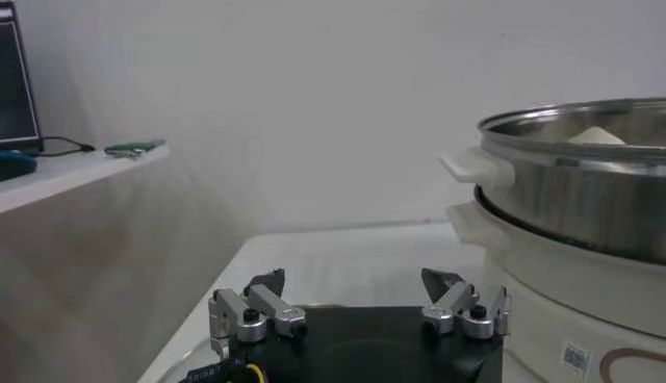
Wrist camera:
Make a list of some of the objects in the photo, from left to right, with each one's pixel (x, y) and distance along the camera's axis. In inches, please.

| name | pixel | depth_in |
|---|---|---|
| dark blue computer mouse | [13, 163] | 16.0 |
| white electric steamer pot | [567, 213] | 9.4 |
| stainless steel steamer basket | [611, 200] | 8.6 |

